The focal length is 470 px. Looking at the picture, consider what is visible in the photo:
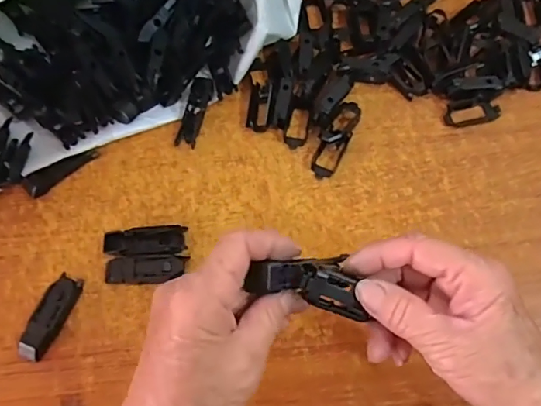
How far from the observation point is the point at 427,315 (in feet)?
0.790

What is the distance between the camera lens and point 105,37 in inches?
17.13

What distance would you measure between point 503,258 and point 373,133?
153 mm

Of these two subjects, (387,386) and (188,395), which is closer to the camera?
(188,395)

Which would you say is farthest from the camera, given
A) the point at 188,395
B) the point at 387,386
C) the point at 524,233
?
the point at 524,233

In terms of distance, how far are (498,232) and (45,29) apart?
1.527 ft

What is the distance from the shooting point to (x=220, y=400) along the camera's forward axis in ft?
0.734

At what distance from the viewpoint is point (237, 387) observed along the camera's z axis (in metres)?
0.229

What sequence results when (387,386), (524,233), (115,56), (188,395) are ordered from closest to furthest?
1. (188,395)
2. (387,386)
3. (524,233)
4. (115,56)

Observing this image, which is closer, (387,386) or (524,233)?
(387,386)

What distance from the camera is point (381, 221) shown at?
400 millimetres

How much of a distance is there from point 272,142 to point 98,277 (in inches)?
7.47

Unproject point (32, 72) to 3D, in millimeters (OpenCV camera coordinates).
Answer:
(-225, -124, 446)

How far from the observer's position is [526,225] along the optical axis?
1.296 feet

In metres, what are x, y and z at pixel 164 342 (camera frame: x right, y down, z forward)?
(-0.051, 0.067, 0.227)

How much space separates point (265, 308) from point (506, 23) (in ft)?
1.235

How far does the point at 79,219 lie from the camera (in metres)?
0.406

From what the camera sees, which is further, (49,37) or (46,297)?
(49,37)

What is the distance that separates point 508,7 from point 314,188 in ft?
0.906

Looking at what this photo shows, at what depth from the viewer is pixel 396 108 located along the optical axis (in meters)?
0.442

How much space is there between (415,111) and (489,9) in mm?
137

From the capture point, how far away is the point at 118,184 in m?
0.418

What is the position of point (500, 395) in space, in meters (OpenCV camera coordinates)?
(0.110, 0.092, 0.226)
